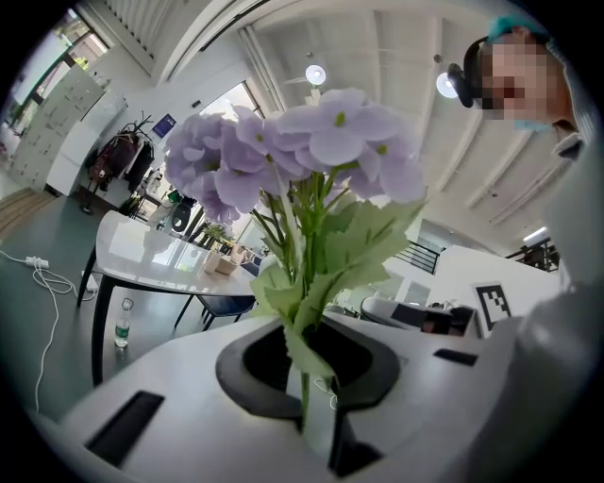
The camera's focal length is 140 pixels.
<question>For my depth test, please say which of the spot at [259, 113] and the spot at [217, 309] is the farther object.</question>
<answer>spot at [259, 113]</answer>
<question>How far is the spot at [227, 308] beyond the spot at [225, 269] as seen from the camera? Use centimeters. Leave out the unit.</question>
<answer>17.4</answer>
<question>Less than 300 cm from the camera: is that where the spot at [236, 306] is?</question>
<answer>Yes</answer>
<question>Distance of the spot at [225, 269] relative to the spot at [244, 217]? Use centimeters. Leave out the unit.</question>
<answer>461.6</answer>
<question>Give the depth of the spot at [244, 217] relative to the camera. Use centimeters. Leave out the unit.</question>
<answer>507.7</answer>
